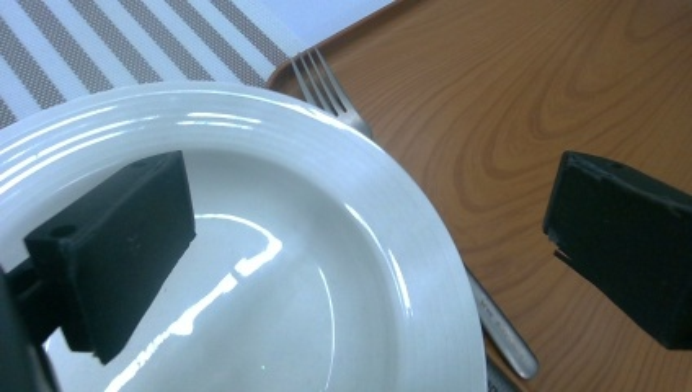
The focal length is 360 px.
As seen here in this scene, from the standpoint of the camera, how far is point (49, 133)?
14.0 cm

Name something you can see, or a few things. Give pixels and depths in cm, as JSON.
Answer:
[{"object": "tray", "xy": [508, 106], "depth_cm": 22.2}, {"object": "fork", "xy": [343, 102], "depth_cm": 20.2}]

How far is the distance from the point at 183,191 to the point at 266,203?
83 mm

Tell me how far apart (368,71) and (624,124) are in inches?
6.78

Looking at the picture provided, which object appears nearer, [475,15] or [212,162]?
[212,162]

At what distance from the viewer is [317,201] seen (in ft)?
0.517

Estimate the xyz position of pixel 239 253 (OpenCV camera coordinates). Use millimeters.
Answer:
(-48, 26, 159)

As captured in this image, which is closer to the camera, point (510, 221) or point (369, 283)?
point (369, 283)

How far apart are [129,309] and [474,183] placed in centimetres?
17.3

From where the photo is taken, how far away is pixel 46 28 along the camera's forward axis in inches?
7.96

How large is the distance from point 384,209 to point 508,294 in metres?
0.079

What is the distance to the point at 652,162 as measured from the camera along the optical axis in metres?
0.221

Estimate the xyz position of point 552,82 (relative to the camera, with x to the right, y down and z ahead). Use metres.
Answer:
(0.139, -0.077, 0.237)

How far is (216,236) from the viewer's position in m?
0.160

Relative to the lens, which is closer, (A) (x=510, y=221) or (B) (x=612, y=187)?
(B) (x=612, y=187)

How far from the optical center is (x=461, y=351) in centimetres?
13.2

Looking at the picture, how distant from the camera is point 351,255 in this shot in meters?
0.154

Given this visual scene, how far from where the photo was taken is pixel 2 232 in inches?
5.11
